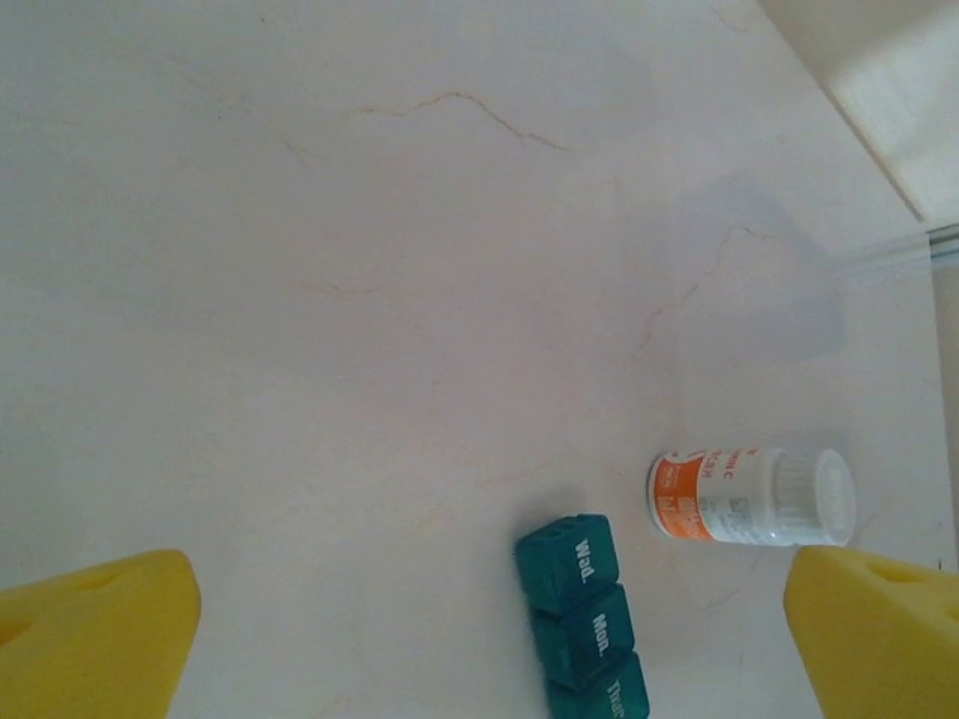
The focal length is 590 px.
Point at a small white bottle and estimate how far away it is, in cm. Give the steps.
Location: (773, 498)
Endpoints: (751, 448), (751, 544)
Apparent span = 544 - 448 = 96 px
Real span ≈ 4.2 cm
Depth = focal length · real span / apparent span = 590 · 4.2 / 96 = 25.8 cm
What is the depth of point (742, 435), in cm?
36.6
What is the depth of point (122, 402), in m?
0.16
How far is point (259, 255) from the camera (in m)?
0.19
